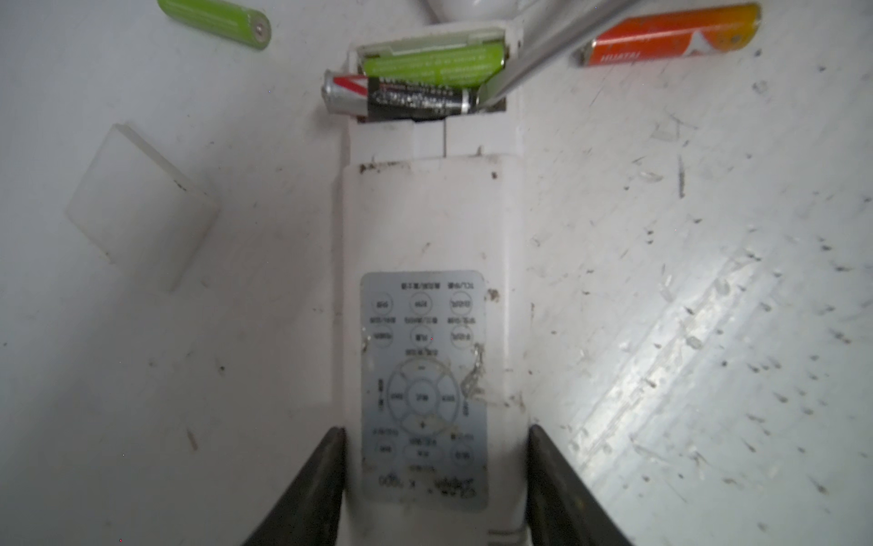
Q1. Hey, quick one: is the lime green battery @ (x=432, y=59) or the white remote control @ (x=425, y=222) closer to the gripper's fingertips?
A1. The white remote control

Q2. Is the black battery @ (x=401, y=94) within reach for the gripper fingertips if they can only go 64mm in a straight line?
A2. No

